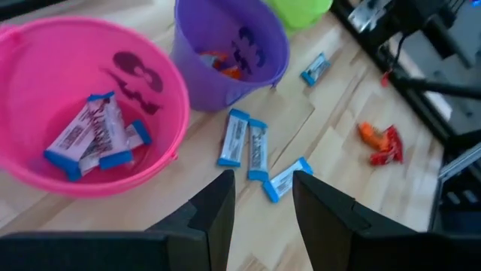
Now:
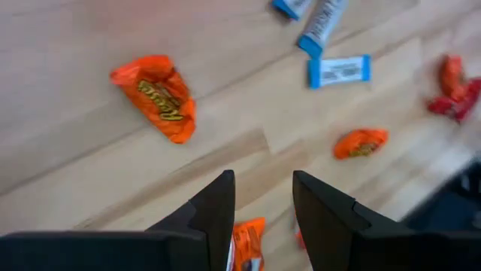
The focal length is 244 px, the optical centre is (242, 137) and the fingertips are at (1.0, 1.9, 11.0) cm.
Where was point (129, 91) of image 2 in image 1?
out of view
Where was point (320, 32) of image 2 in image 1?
[260, 163]
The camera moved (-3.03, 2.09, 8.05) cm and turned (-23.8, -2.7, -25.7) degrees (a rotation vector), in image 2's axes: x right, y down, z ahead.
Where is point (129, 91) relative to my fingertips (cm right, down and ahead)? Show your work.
In image 1: out of view, so can't triangulate
Depth ≈ 19.8 cm
Right of the camera = (x − centre x) × depth / focal length = (129 − 242) × 19.8 / 244 = -9.2 cm
Down from the camera = (y − centre y) × depth / focal length = (91 − 137) × 19.8 / 244 = -3.7 cm
Offset = (right, down, depth) − fingertips = (-9.2, -3.7, 19.8) − (1.0, 1.9, 11.0) = (-10.2, -5.6, 8.8) cm
Between the fingers? no
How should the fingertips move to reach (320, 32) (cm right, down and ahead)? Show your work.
In image 1: (260, 163)
Lens distortion: small
Without the rotation = (260, 163) rotated by (23.8, 2.7, 25.7) degrees = (282, 71)
Parallax in y = 71 − 32 = 39 px
Pixels from centre = 71 − 137 = -66 px
Depth = (focal length × move down − pixels from centre × move ahead) / parallax = (244 × 2.09 − (-66) × 8.05) / 39 = (509.96 − (-531.3)) / 39 = 1041.26 / 39 = 26.7 cm
Right of the camera = (x − centre x) × depth / focal length = (320 − 242) × 26.7 / 244 = 8.5 cm
Down from the camera = (y − centre y) × depth / focal length = (32 − 137) × 26.7 / 244 = -11.5 cm
Offset = (right, down, depth) − fingertips = (8.5, -11.5, 26.7) − (1.0, 1.9, 11.0) = (7.5, -13.4, 15.7) cm
Between the fingers? no
